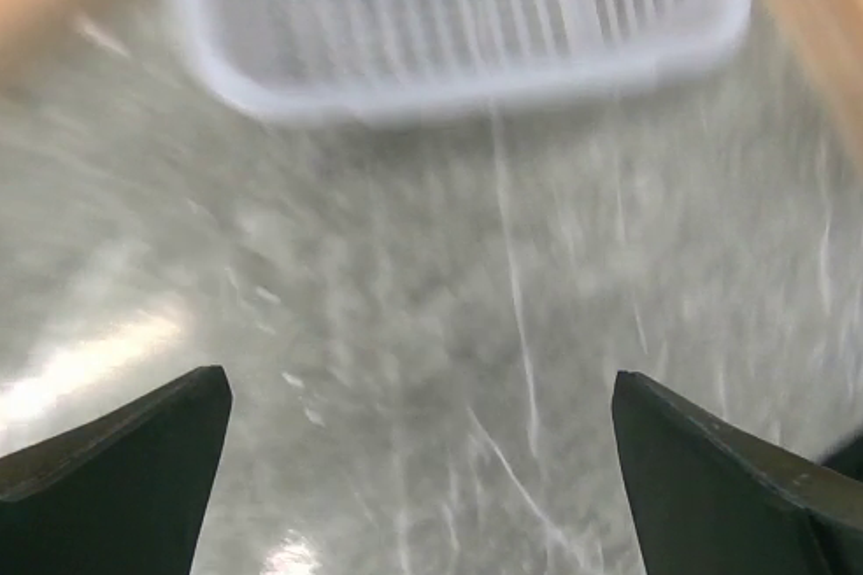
Measured from the fingertips, the blurred white slatted plastic basket at (467,78) is 184 mm away.
